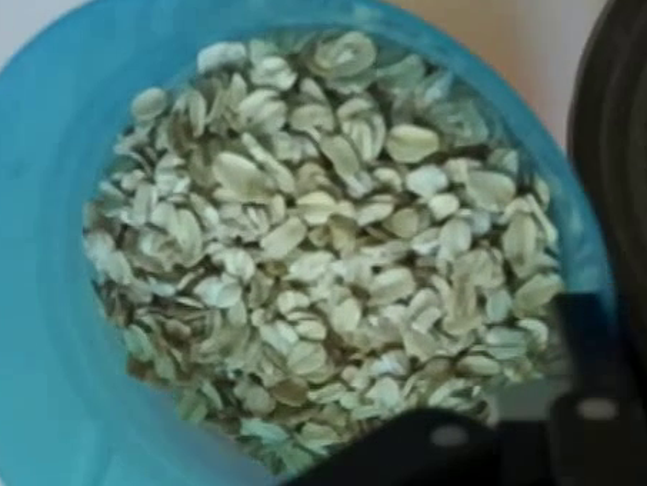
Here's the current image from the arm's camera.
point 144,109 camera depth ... 194 millimeters
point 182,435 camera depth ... 212 millimeters
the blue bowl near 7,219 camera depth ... 194 millimeters
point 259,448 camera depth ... 211 millimeters
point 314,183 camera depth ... 188 millimeters
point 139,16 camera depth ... 178 millimeters
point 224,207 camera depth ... 195 millimeters
